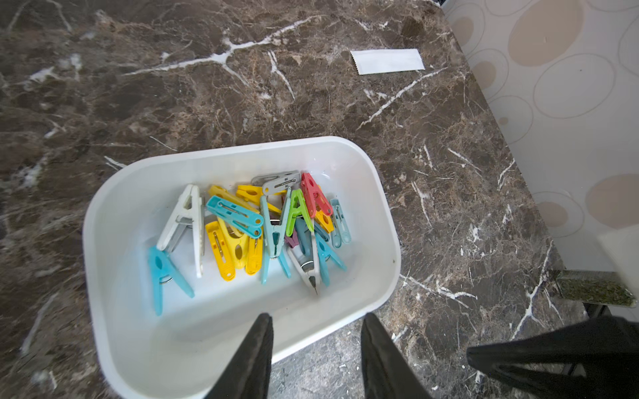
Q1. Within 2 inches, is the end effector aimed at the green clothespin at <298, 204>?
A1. yep

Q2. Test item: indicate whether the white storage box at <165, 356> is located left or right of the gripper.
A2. Should be left.

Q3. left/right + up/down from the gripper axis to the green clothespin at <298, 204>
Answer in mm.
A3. It's 20 millimeters left and 30 millimeters down in the gripper's frame.

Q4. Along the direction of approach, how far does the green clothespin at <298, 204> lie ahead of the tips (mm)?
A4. The green clothespin at <298, 204> is 160 millimeters ahead.

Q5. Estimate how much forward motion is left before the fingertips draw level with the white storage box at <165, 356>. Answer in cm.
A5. I'd say 4.3 centimeters.

